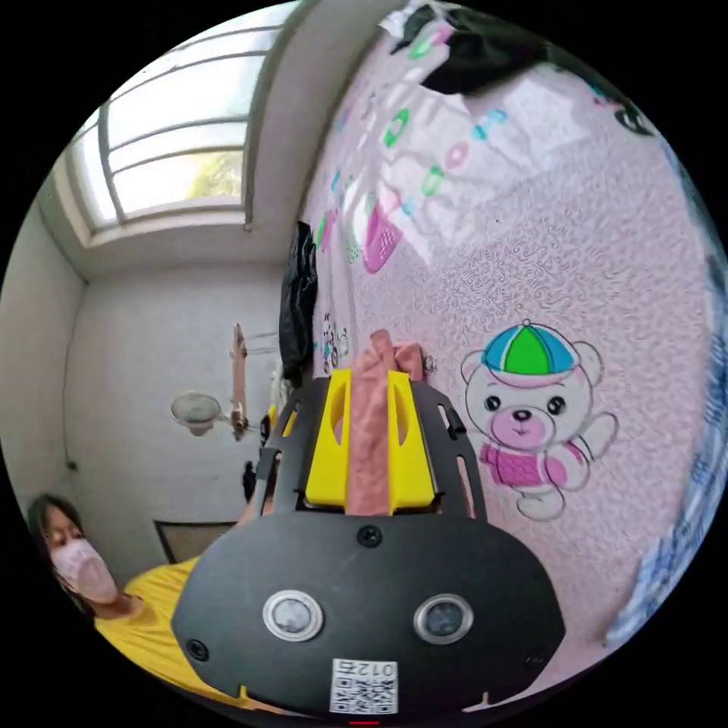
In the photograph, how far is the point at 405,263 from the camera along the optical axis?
298mm

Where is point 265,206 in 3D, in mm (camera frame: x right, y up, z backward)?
(-871, 1444, -1407)

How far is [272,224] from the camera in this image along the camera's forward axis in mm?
1653

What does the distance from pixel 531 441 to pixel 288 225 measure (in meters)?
2.357

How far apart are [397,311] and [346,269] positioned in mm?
278

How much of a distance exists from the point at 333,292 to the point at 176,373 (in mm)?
1756

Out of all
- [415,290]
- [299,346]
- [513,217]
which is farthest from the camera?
[299,346]

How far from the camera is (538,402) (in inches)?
5.54

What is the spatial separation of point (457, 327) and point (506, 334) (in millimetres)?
60

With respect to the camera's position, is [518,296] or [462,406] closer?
[518,296]

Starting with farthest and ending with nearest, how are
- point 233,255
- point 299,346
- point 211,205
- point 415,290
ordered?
point 233,255 > point 211,205 > point 299,346 > point 415,290

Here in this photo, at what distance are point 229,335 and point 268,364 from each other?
474 mm

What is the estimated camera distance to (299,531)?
0.044m

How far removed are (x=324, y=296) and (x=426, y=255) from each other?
51.0cm

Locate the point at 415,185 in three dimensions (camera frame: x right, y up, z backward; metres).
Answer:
(0.083, 0.297, -0.256)

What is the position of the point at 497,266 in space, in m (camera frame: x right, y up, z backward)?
(0.130, 0.102, -0.167)

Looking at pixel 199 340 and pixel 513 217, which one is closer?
pixel 513 217

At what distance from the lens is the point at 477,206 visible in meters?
0.173

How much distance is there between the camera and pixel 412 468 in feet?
0.222

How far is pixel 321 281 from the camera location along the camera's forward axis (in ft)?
2.452

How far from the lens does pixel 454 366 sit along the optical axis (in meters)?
0.225

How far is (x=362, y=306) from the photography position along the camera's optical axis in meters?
0.432
